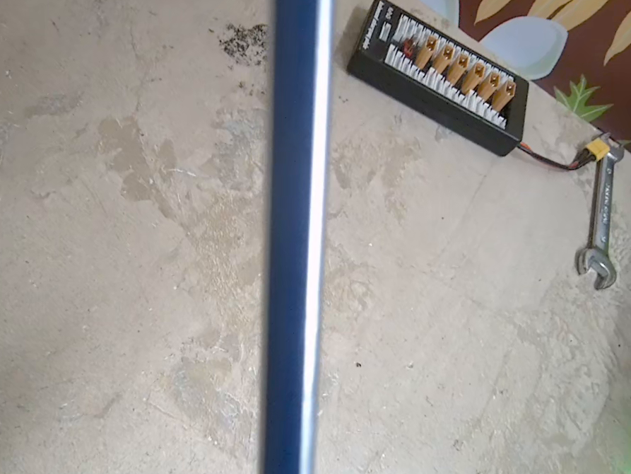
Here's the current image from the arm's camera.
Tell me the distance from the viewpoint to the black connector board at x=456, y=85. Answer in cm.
~36.8cm.

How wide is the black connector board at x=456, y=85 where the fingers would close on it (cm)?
~6.5cm.

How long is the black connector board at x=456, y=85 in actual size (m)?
~0.142m.

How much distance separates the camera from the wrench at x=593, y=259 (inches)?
~14.2in.

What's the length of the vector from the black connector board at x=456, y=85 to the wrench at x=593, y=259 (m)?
~0.162m.

